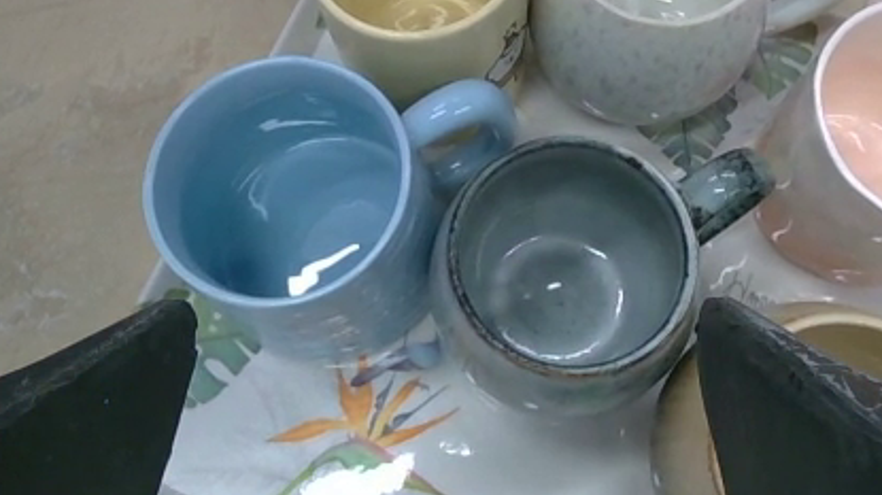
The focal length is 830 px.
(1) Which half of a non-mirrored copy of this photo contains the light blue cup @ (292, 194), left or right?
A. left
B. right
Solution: A
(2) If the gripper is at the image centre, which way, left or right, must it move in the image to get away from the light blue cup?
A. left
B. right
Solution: B
